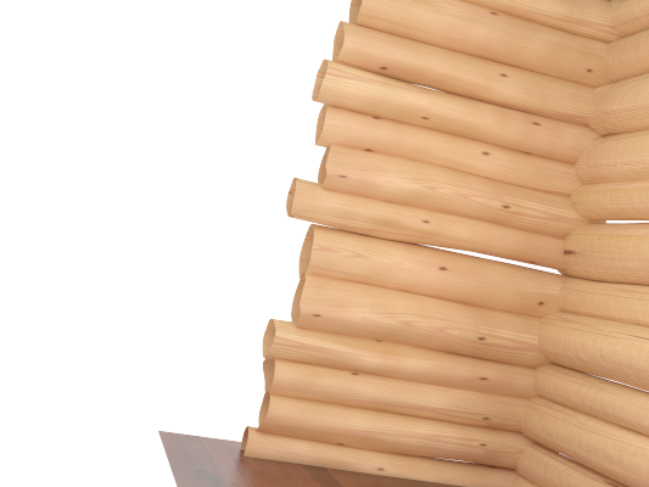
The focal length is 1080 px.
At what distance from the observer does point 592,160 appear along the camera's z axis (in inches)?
355

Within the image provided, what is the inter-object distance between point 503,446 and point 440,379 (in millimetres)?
834

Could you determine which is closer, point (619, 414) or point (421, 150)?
point (619, 414)

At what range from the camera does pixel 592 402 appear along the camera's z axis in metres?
8.16

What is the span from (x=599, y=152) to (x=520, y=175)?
72cm

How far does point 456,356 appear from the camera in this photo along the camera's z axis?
9.22m

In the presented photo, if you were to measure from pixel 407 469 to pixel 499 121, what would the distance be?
305 cm

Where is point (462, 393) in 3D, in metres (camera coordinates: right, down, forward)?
(1.18, 1.30, 9.21)

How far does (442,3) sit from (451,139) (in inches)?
44.2

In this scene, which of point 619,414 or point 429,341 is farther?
point 429,341

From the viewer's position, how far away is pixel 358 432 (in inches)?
353

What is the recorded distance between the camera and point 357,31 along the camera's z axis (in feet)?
29.0

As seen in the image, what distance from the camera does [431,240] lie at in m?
9.17

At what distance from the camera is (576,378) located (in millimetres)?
8622

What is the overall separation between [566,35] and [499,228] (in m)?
1.76

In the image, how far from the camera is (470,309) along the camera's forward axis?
9.19m

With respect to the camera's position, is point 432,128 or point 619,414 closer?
point 619,414

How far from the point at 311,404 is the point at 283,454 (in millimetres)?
465

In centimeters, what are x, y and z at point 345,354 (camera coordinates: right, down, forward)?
(17, 92, 893)

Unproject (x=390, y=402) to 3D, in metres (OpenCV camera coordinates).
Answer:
(0.55, 1.34, 9.05)

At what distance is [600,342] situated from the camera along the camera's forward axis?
8.02 m
